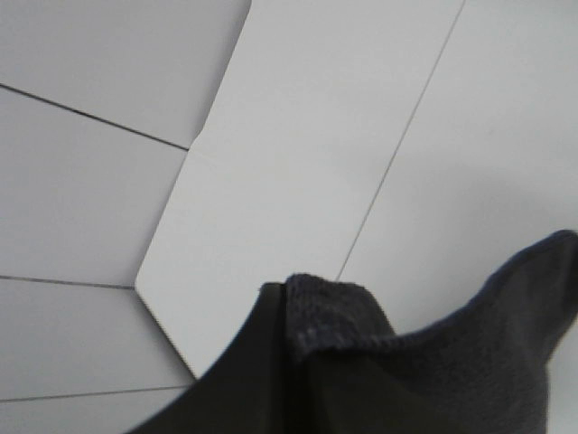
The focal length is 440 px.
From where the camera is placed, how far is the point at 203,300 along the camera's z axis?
95.8 centimetres

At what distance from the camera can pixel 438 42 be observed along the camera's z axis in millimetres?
683

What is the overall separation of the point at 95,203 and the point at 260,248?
0.43 meters

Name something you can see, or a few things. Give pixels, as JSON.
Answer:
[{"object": "towel", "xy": [433, 362]}]

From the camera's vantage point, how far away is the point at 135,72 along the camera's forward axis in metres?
0.97

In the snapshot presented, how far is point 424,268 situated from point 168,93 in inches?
27.91

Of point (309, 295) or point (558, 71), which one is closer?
point (309, 295)

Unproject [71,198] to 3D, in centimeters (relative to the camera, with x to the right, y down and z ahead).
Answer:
(-47.5, 0.3, 99.0)

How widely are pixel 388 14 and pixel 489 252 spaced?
17.29 inches

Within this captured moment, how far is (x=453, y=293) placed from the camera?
0.58m

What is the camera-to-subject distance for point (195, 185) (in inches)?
42.64

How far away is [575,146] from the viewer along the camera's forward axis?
0.52m

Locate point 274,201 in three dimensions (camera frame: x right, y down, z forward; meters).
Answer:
(-0.026, 0.008, 0.868)

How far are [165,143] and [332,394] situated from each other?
1071 mm

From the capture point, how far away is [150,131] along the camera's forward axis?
1.04 meters

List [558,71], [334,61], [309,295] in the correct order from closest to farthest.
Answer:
1. [309,295]
2. [558,71]
3. [334,61]

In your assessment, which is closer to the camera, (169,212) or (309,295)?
(309,295)

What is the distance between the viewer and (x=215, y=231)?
984 mm
